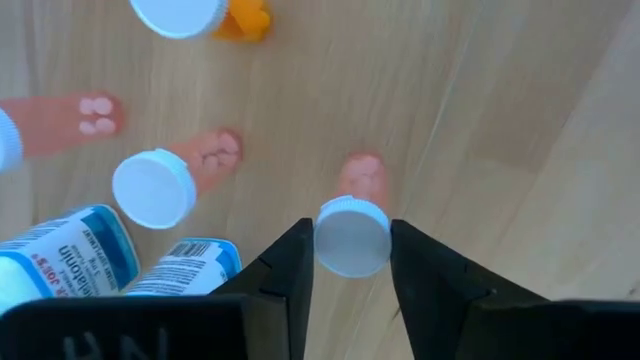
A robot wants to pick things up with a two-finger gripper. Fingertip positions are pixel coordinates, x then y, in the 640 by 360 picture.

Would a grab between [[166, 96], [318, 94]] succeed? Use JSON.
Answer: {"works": false, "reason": "slips"}

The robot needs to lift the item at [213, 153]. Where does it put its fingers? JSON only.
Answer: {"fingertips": [[156, 116], [225, 215]]}

